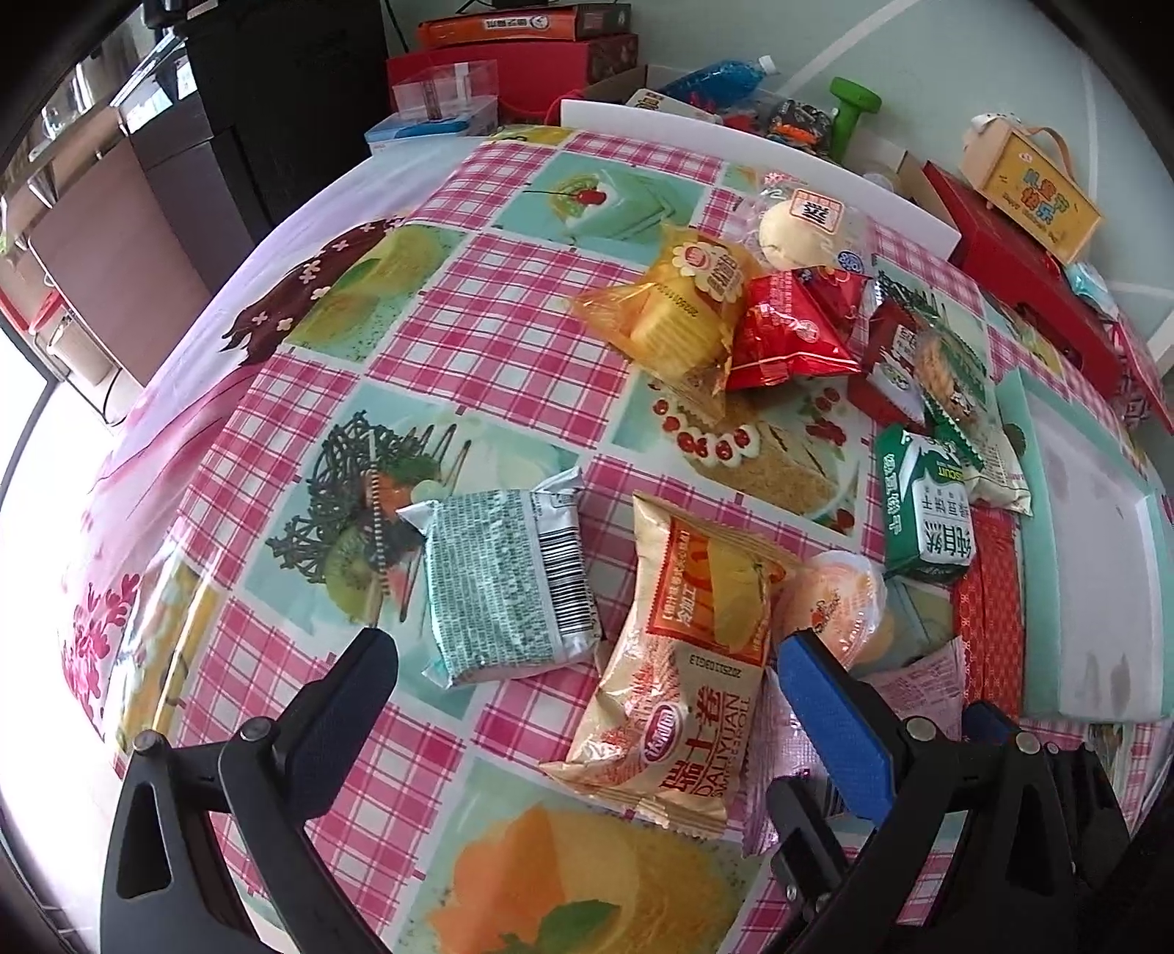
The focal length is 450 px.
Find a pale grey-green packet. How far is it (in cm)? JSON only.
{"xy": [511, 604], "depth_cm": 13.6}
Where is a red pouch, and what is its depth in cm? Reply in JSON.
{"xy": [784, 336], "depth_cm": 16.4}
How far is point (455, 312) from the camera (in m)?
0.22
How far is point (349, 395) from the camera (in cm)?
19.7
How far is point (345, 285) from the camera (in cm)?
22.9
